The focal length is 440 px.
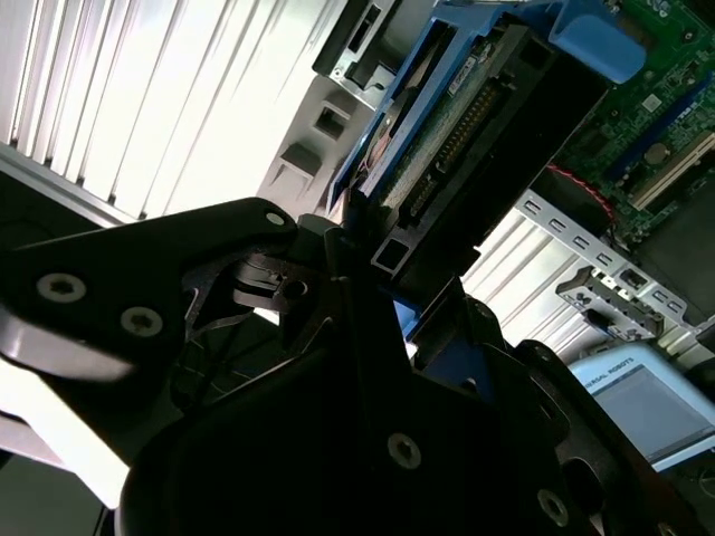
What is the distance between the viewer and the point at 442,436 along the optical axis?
0.248ft

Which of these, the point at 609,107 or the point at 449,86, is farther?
the point at 609,107

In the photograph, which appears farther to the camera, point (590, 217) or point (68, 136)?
point (68, 136)

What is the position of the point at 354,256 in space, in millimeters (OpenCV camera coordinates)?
(0, -2, 114)

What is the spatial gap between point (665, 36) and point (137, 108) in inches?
19.61

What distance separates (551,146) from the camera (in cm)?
10.9

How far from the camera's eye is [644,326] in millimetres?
371

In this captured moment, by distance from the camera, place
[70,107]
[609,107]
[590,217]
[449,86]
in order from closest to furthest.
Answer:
[449,86] < [590,217] < [609,107] < [70,107]

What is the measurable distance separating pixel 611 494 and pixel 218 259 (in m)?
0.097

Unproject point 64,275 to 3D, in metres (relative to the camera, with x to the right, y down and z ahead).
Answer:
(-0.047, 0.002, 0.070)

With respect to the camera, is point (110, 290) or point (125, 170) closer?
point (110, 290)

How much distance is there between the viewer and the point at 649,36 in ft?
1.193

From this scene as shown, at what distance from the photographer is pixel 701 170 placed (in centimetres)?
40.8

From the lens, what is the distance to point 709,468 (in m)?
1.652

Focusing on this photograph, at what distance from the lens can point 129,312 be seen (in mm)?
70

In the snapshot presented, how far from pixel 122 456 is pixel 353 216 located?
0.318ft

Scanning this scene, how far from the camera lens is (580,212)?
29.8 centimetres

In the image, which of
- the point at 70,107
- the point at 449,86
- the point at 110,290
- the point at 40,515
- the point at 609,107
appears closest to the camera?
the point at 110,290

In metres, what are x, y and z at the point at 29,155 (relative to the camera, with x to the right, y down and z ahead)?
(-0.377, -0.127, 0.504)

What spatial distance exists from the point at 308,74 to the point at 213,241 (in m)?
0.381

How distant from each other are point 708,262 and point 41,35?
658 mm

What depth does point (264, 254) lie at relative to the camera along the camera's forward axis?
4.17 inches

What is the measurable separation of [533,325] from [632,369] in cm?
12.2
